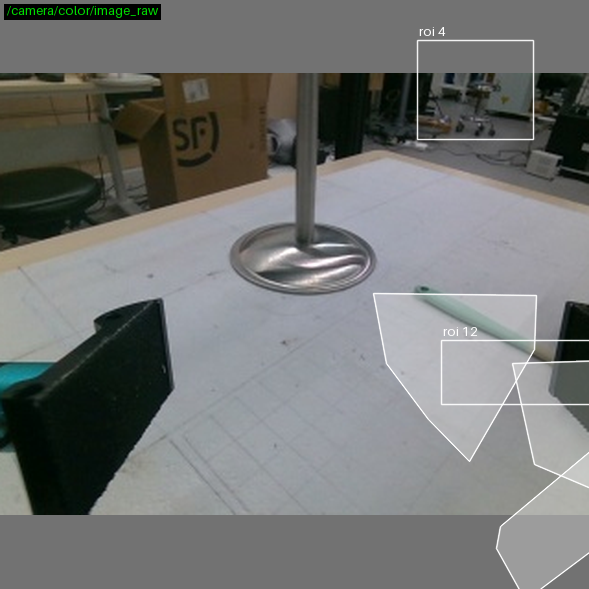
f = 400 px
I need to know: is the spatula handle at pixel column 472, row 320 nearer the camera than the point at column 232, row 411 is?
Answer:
No.
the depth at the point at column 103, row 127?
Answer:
184.2 cm.
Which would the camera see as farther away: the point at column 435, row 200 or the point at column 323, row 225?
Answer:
The point at column 435, row 200.
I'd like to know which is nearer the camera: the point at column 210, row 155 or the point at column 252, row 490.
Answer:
The point at column 252, row 490.
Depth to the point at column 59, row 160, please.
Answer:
186.1 cm.
